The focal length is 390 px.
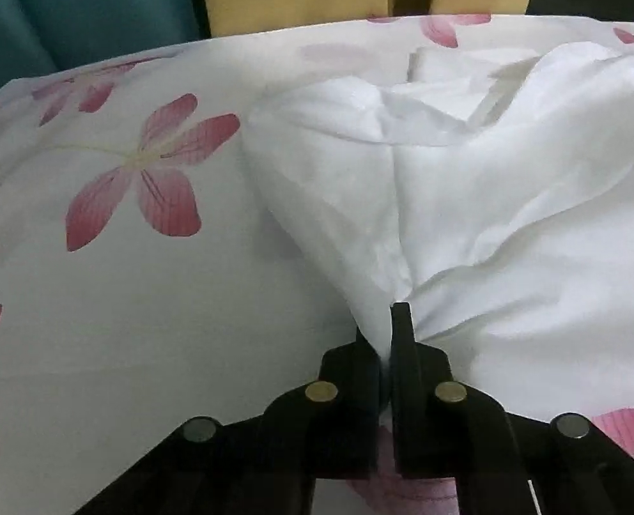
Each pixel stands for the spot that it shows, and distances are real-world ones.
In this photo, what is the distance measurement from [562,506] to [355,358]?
0.206ft

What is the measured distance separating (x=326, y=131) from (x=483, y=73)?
0.111 metres

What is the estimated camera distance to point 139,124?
203 mm

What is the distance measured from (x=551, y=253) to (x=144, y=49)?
29.3 centimetres

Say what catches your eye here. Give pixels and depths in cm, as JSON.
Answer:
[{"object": "large white garment", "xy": [565, 208], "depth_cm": 14.2}]

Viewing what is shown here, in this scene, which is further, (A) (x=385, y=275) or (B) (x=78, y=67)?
(B) (x=78, y=67)

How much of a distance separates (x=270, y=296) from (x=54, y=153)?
0.172m

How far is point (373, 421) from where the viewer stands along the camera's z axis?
0.081m

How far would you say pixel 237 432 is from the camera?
3.04 inches

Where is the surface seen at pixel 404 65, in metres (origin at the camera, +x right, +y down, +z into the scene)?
(0.052, -0.120, 0.222)

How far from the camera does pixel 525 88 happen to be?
0.557 feet

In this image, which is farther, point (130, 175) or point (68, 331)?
point (130, 175)

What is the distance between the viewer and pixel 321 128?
173 millimetres

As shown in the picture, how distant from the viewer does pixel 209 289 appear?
0.144m

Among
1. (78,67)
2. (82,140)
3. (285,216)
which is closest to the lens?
(285,216)

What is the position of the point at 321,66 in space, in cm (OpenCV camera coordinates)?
(0.0, -11.7, 22.5)

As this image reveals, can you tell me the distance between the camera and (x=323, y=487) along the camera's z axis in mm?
105

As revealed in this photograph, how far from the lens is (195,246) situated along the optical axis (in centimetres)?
15.6
